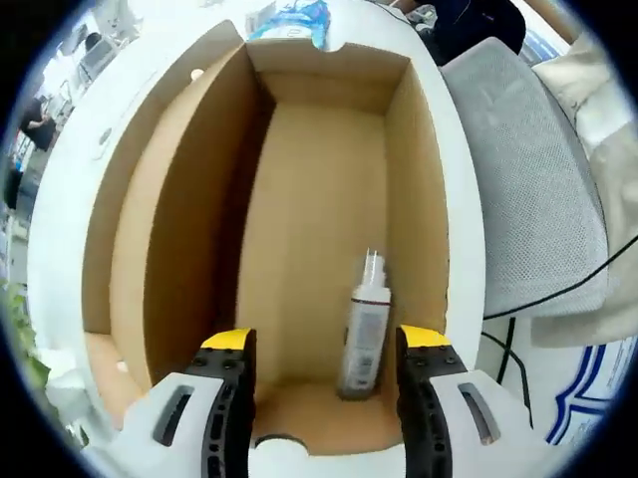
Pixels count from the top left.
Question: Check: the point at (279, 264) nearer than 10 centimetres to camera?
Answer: No.

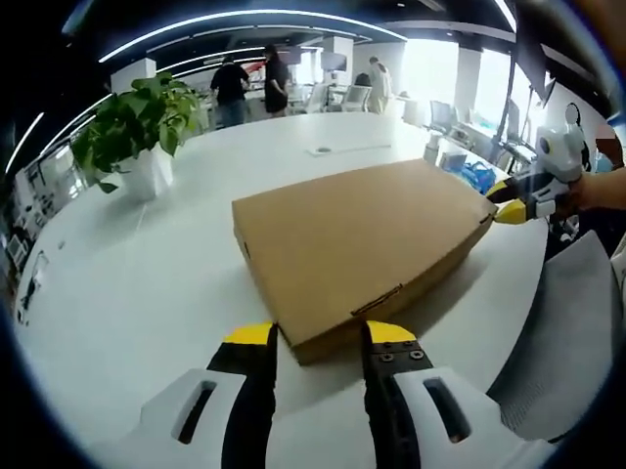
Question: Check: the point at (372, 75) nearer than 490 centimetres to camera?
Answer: Yes.

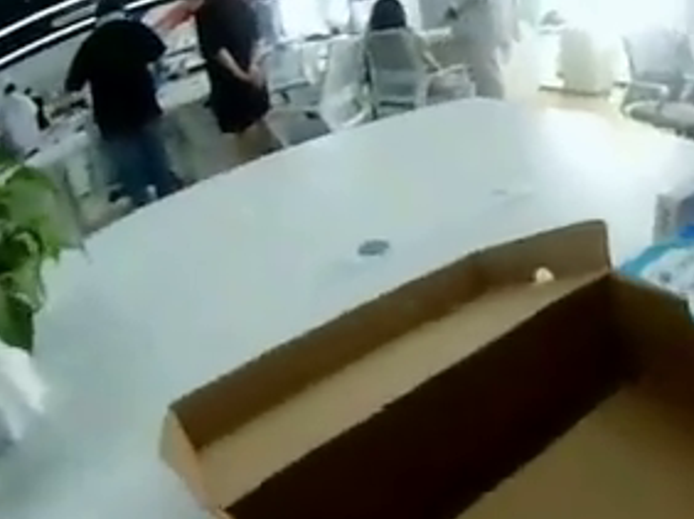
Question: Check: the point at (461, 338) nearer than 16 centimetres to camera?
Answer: No.

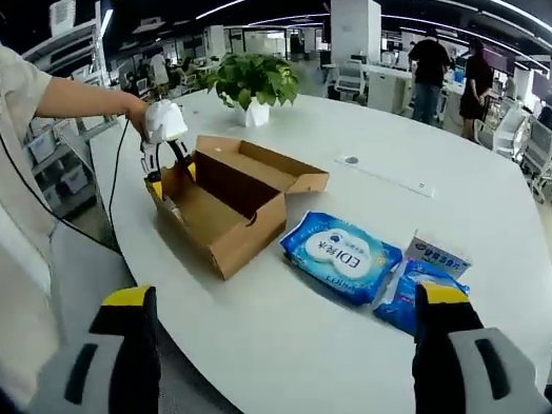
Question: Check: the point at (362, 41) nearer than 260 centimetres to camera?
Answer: No.

